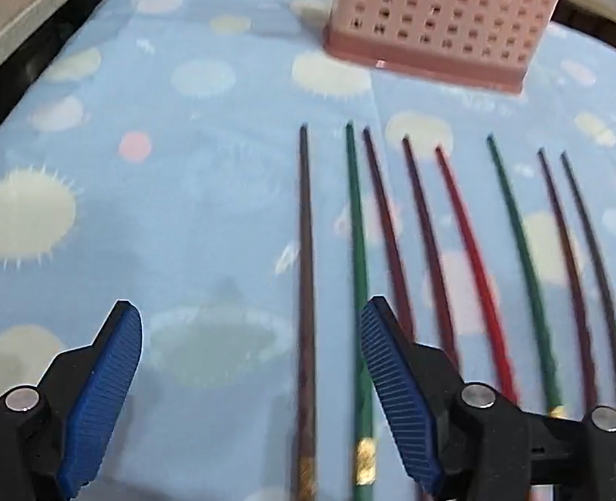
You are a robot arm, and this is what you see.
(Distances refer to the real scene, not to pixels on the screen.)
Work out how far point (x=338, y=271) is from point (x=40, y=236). Straight line: 155 mm.
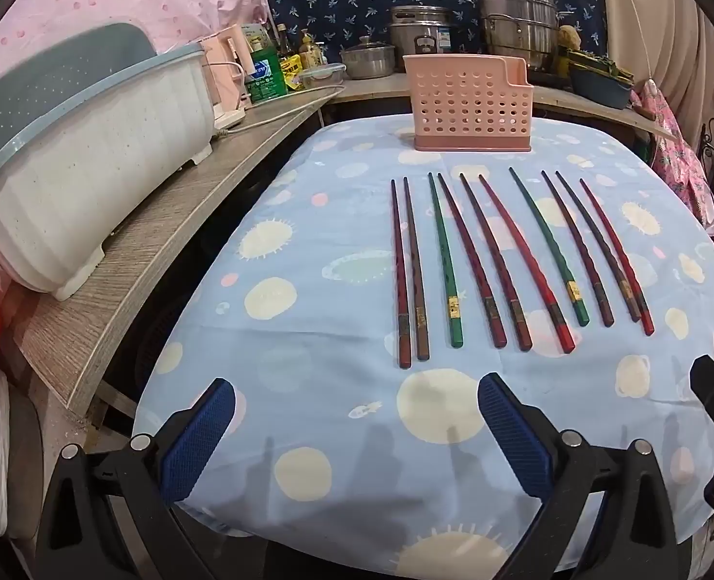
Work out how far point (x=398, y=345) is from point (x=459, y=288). Straight line: 67 mm.
